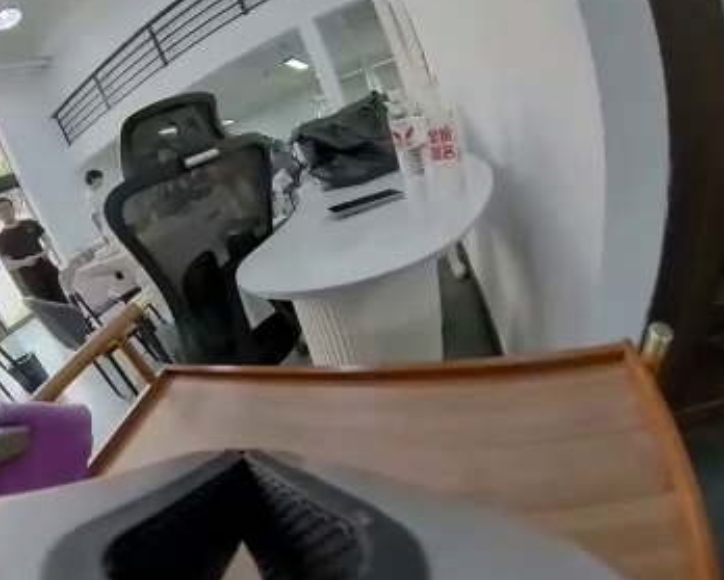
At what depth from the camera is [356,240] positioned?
20.99 inches

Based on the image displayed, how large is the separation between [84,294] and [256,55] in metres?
3.623

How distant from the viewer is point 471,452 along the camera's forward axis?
0.265 m

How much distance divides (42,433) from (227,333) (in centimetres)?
65.0

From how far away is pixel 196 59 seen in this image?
10.341ft

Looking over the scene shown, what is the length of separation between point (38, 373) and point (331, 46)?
14.985 ft

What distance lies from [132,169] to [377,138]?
710 mm

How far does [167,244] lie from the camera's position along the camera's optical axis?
0.659 m

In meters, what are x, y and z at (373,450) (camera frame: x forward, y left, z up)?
(0.281, -0.017, -0.146)

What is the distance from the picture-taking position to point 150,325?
2.812 ft

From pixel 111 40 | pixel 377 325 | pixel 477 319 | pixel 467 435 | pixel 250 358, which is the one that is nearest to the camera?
pixel 467 435

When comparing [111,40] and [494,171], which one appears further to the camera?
[111,40]

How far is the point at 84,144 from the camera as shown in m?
3.562

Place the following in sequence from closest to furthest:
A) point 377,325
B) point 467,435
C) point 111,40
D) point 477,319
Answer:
point 467,435, point 377,325, point 477,319, point 111,40

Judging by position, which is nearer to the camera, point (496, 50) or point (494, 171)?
point (496, 50)

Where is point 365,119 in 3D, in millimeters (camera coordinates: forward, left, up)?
(977, -36, 544)

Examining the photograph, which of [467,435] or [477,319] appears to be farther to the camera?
[477,319]

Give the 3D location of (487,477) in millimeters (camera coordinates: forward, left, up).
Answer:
(243, -110, -147)

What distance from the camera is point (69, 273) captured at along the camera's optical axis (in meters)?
1.405

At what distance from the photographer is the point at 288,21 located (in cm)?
301.6

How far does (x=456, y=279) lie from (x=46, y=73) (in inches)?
266.47

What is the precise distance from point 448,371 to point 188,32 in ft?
15.913

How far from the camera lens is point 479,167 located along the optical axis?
74.0 centimetres
